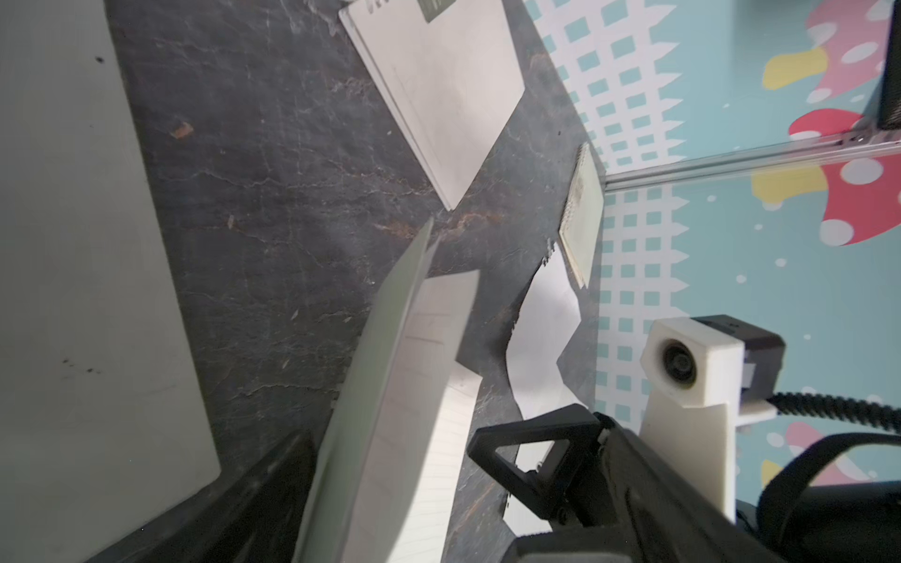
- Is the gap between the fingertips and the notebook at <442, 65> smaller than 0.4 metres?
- Yep.
